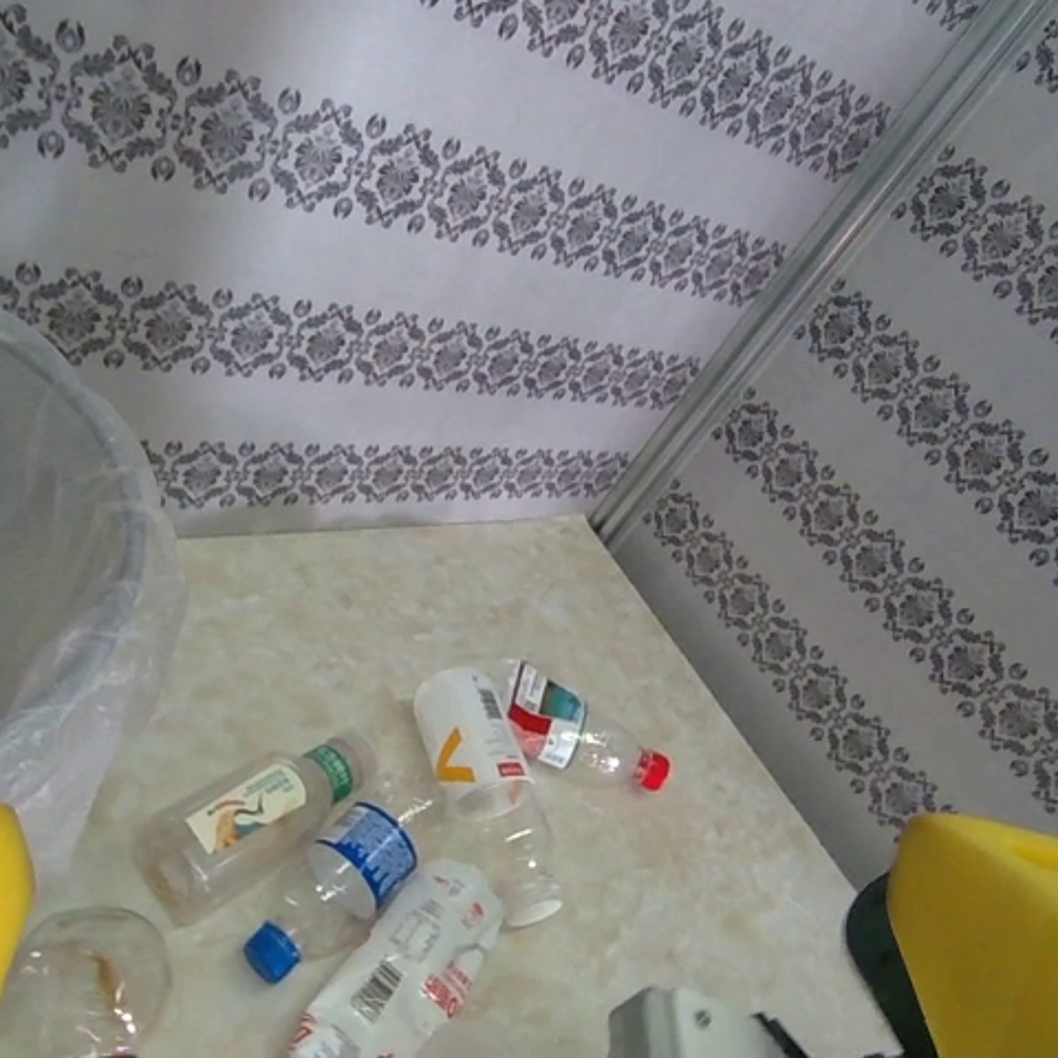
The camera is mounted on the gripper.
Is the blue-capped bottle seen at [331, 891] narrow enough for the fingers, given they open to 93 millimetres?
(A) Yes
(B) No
A
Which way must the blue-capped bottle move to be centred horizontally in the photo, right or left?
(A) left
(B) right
B
